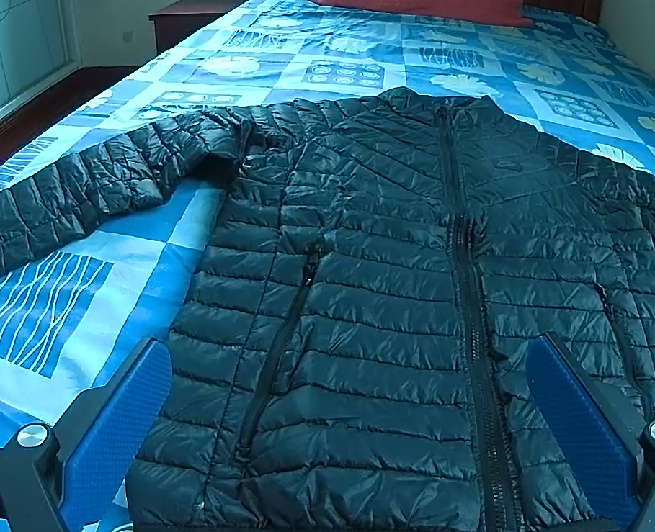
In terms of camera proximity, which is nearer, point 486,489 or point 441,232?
point 486,489

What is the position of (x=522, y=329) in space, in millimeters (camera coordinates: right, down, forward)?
(173, 60, 368)

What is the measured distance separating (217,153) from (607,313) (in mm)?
451

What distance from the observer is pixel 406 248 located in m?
0.43

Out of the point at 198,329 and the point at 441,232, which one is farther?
the point at 441,232

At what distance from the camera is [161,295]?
15.46 inches

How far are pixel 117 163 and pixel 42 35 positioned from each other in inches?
83.33

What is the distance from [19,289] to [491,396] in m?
0.45

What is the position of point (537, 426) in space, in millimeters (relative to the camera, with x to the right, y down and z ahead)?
(152, 122, 285)

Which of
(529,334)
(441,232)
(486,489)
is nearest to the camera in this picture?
(486,489)

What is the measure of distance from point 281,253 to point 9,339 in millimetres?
279

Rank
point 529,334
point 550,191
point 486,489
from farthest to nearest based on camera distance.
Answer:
1. point 550,191
2. point 529,334
3. point 486,489

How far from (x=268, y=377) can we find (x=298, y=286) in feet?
0.31

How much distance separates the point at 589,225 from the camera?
0.48 metres

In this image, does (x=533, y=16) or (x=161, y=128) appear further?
(x=533, y=16)

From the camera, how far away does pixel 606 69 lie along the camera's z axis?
104.6 centimetres

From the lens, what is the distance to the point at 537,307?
38.6 centimetres

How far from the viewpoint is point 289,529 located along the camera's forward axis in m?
0.22

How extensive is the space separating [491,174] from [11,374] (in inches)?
23.10

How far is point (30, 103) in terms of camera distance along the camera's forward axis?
183.3 cm

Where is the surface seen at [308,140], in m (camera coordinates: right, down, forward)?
(-0.027, -0.166, 0.569)

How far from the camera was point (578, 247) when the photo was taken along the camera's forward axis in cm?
44.6

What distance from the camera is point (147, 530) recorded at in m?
0.23
